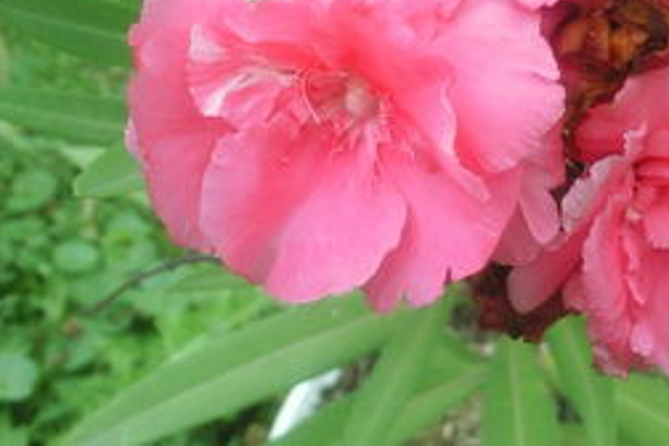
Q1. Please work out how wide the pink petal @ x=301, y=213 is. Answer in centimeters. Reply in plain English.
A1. The pink petal @ x=301, y=213 is roughly 2.4 centimeters across.

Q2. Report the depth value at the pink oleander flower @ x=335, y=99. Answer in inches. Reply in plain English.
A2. The pink oleander flower @ x=335, y=99 sits 10.4 inches from the camera.

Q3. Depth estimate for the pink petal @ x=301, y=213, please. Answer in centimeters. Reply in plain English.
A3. The camera is separated from the pink petal @ x=301, y=213 by 26.3 centimeters.

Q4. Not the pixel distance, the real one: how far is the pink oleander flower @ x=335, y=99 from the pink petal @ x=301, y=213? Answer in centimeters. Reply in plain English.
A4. Measured in 3D, the distance from the pink oleander flower @ x=335, y=99 to the pink petal @ x=301, y=213 is 1.4 centimeters.

